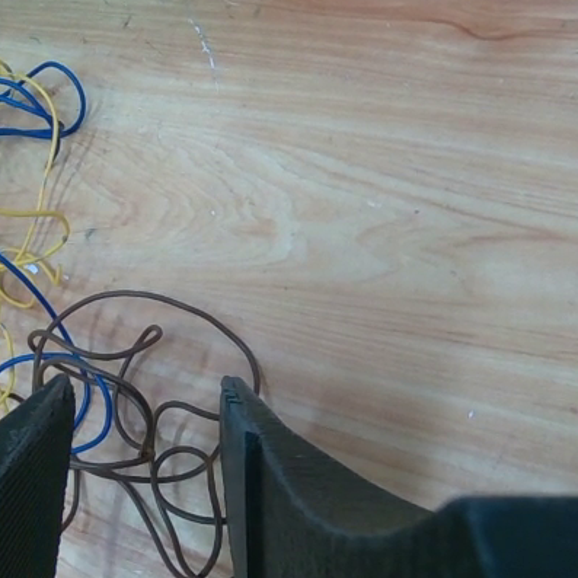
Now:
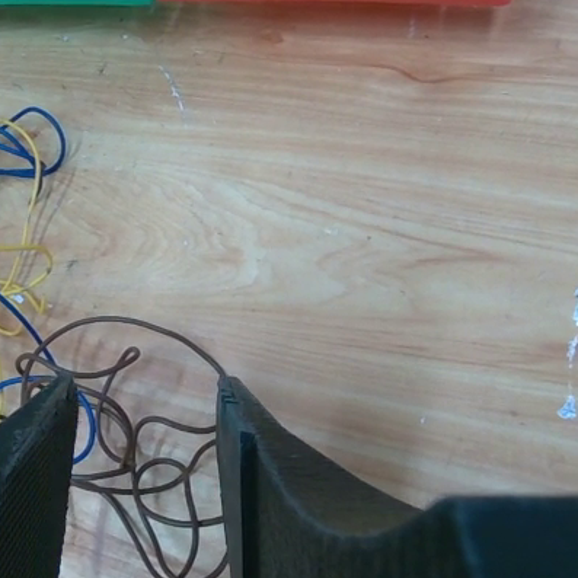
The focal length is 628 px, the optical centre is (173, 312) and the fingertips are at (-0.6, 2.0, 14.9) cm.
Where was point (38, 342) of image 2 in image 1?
[52, 317]
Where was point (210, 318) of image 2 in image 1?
[238, 295]
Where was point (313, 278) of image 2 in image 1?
[353, 255]
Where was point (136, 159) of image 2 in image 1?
[161, 120]
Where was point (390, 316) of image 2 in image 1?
[438, 299]
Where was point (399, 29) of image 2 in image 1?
out of view
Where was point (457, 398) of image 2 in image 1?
[510, 391]
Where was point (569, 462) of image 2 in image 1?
out of view
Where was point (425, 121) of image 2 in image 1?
[484, 83]
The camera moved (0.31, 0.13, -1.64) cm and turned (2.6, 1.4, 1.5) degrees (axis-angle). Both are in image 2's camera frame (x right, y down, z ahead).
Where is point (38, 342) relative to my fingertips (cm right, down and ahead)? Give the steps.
In image 1: (52, 317)
Lens distortion: small
Without the rotation = (52, 317) rotated by (-2.6, -1.4, -1.5) degrees = (36, 349)
Disparity in y = 349 - 342 = 7 px, too small to triangulate
Depth by eye: about 21.9 cm
Right of the camera = (x - centre x) * depth / focal length = (38 - 173) * 21.9 / 628 = -4.7 cm
Down from the camera = (y - centre y) * depth / focal length = (342 - 312) * 21.9 / 628 = 1.0 cm
From the fingertips = (right, down, depth) - fingertips = (-4.7, 1.0, 21.9) - (-0.6, 2.0, 14.9) = (-4.1, -1.0, 7.0) cm
Would closing now pinch that exact spot? no
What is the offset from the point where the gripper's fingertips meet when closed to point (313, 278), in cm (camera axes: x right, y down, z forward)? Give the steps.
In image 1: (353, 255)
Lens distortion: small
Without the rotation = (353, 255) rotated by (-2.6, -1.4, -1.5) degrees = (335, 279)
Disparity in x = 335 - 313 = 22 px
Pixels from centre = 335 - 173 = 162 px
Depth = (focal length * move right - pixels from centre * move ahead) / disparity = (628 * 0.31 - 162 * (-1.64)) / 22 = (194.68 - (-265.68)) / 22 = 460.36 / 22 = 20.9 cm
Right of the camera = (x - centre x) * depth / focal length = (313 - 173) * 20.9 / 628 = 4.7 cm
Down from the camera = (y - centre y) * depth / focal length = (278 - 312) * 20.9 / 628 = -1.1 cm
From the fingertips = (right, down, depth) - fingertips = (4.7, -1.1, 20.9) - (-0.6, 2.0, 14.9) = (5.3, -3.1, 6.0) cm
Would closing now pinch that exact spot? no
